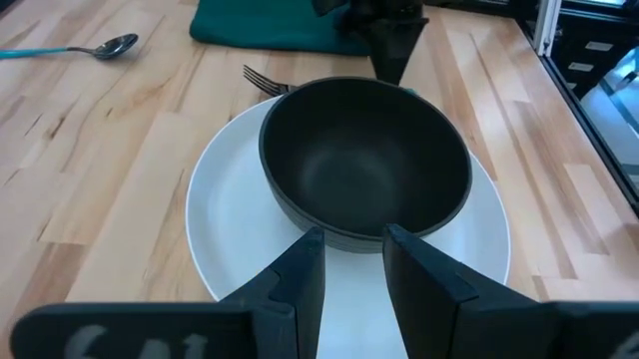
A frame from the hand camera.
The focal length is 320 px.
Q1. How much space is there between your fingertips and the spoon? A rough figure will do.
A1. 15 inches

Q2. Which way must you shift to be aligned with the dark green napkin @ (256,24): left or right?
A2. left

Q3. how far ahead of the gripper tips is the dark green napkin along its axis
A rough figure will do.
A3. 15 inches

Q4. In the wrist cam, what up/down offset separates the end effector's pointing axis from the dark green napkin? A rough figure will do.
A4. up: 4 inches

